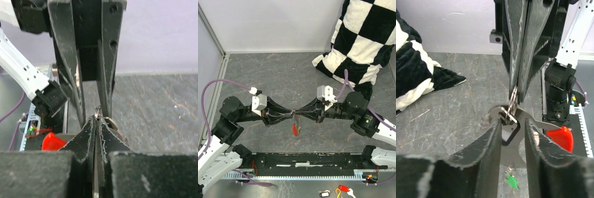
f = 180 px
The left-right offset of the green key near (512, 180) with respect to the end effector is 0.004 m left.
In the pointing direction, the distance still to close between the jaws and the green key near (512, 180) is 0.039 m.
